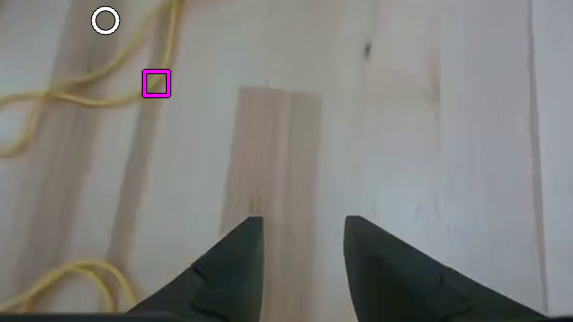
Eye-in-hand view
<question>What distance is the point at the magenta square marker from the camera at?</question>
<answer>184 mm</answer>
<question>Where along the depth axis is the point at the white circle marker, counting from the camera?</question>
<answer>191 mm</answer>
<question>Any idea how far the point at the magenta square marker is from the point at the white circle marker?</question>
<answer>43 mm</answer>
